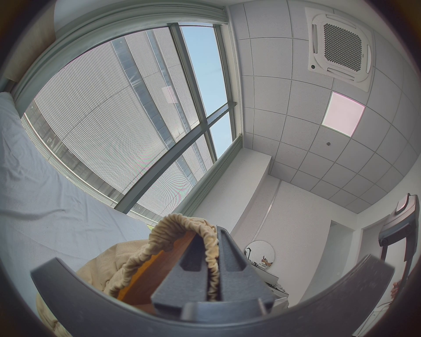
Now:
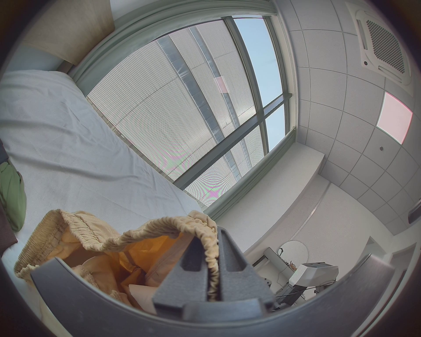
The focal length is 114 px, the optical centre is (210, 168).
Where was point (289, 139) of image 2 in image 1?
[236, 146]
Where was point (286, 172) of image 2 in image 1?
[236, 178]
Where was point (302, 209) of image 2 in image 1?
[258, 209]
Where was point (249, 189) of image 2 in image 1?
[201, 200]
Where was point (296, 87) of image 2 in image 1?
[240, 96]
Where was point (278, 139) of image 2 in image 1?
[225, 147]
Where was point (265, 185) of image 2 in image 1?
[217, 193]
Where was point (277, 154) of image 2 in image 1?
[226, 160]
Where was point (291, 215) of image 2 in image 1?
[248, 217]
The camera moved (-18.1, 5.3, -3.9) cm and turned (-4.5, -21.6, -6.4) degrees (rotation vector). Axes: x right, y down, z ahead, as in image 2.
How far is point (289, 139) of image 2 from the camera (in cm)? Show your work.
Match in image 1: (236, 146)
Lens distortion: too large to triangulate
Depth ≈ 217.4 cm
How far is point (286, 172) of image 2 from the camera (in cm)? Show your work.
Match in image 1: (236, 178)
Lens distortion: too large to triangulate
Depth ≈ 207.9 cm
